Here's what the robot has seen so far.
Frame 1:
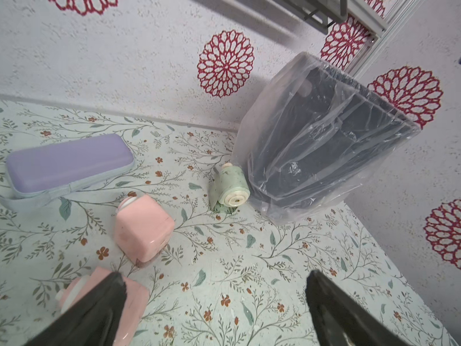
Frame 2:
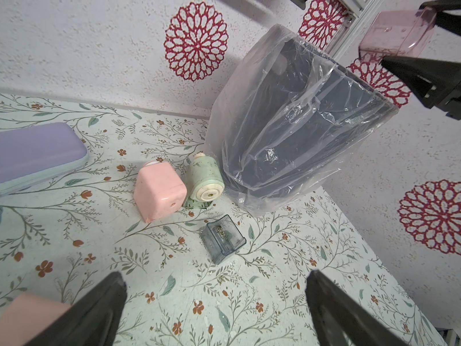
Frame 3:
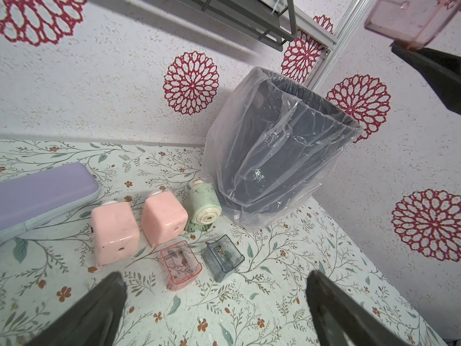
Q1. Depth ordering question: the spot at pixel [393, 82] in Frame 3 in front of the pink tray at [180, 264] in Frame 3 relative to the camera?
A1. no

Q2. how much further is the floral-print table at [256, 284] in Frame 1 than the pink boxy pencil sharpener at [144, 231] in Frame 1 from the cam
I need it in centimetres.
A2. By about 10.2cm.

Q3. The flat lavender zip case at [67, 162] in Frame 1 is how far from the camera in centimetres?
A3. Close to 28.0cm.

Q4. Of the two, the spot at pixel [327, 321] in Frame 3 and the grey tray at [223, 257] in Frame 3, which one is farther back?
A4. It would be the grey tray at [223, 257] in Frame 3.

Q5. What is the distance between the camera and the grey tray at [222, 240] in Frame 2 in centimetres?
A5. Approximately 34.9cm.

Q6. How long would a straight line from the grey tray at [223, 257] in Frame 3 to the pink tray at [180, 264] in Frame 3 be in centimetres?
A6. It's about 8.2cm.

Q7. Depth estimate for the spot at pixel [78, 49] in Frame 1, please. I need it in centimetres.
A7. The spot at pixel [78, 49] in Frame 1 sits about 38.4cm away.

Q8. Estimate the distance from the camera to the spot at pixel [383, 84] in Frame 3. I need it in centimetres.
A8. The spot at pixel [383, 84] in Frame 3 sits about 59.1cm away.

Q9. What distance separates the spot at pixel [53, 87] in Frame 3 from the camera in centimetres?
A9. About 39.0cm.

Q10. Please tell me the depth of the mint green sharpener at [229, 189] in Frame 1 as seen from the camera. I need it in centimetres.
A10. 35.5cm from the camera.

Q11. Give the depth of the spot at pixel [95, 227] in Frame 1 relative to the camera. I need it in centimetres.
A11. Roughly 28.4cm.

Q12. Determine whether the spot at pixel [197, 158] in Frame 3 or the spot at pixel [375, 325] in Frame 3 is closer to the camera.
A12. Closer: the spot at pixel [375, 325] in Frame 3

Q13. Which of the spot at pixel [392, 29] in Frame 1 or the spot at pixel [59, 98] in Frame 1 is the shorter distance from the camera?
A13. The spot at pixel [59, 98] in Frame 1, by the look of it.

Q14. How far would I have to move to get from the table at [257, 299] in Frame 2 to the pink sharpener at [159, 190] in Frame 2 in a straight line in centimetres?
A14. Around 22.4cm, point to point.

